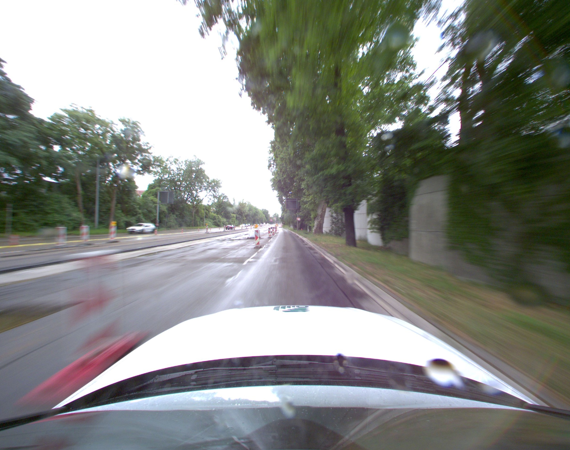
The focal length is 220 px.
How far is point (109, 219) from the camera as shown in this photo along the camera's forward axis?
3187 centimetres

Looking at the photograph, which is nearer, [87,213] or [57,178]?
[57,178]

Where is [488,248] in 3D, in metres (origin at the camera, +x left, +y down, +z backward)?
(-6.12, 0.71, -6.40)

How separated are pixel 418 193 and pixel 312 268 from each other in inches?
224

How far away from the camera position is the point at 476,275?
6.56 meters

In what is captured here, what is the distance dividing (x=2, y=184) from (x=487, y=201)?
4280 centimetres

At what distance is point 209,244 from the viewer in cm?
1730

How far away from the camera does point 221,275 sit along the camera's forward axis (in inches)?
261

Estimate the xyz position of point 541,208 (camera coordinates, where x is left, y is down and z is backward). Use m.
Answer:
(-6.76, -0.44, -5.58)

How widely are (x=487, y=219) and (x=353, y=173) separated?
8055 millimetres

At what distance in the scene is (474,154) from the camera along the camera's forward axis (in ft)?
18.0

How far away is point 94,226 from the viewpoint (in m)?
28.7

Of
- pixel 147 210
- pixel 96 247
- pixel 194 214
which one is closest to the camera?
pixel 96 247

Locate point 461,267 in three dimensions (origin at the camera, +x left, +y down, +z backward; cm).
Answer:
(-561, 134, -678)

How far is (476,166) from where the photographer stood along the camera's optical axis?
486 cm

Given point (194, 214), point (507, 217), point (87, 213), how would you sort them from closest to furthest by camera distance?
point (507, 217), point (87, 213), point (194, 214)

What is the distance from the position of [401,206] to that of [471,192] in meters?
5.95

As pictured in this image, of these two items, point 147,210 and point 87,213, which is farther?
point 147,210

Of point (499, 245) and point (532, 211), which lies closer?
point (532, 211)

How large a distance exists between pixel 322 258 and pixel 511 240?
240 inches

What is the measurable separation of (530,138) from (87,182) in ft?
137

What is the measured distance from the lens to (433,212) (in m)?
8.20

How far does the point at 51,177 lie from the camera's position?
2656 centimetres
